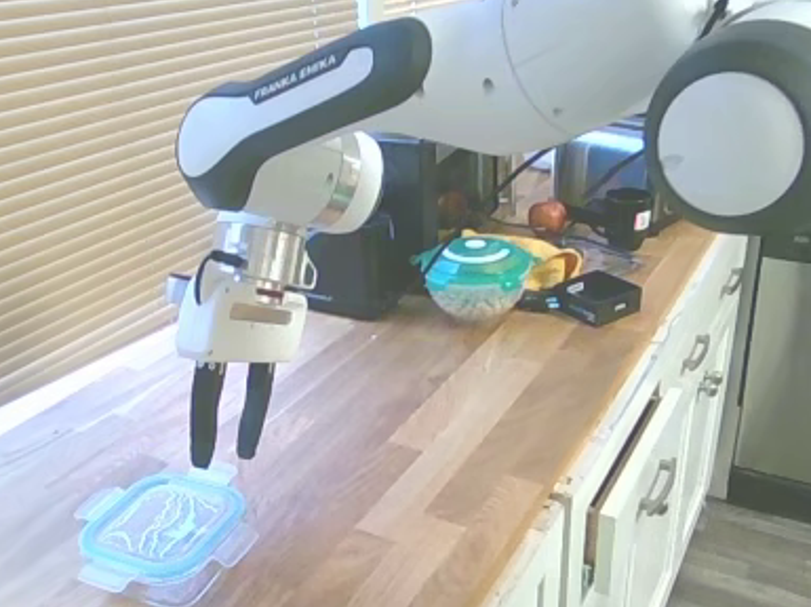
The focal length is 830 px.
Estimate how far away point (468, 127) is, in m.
0.550
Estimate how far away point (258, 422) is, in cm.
84.6
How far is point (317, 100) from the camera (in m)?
0.575
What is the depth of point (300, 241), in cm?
78.9
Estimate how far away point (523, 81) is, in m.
0.513
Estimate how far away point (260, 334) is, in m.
0.800
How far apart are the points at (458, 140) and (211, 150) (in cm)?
19.5
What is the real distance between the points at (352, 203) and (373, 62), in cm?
17.6
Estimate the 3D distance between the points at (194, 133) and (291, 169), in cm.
7.9
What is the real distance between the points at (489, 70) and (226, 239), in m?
0.334
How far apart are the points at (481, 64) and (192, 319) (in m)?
0.333
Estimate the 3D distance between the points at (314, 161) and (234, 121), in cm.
7.6
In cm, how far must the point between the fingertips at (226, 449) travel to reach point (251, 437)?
4.1
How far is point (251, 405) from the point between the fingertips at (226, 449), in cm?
5.8
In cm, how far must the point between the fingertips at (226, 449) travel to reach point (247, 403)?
5.9
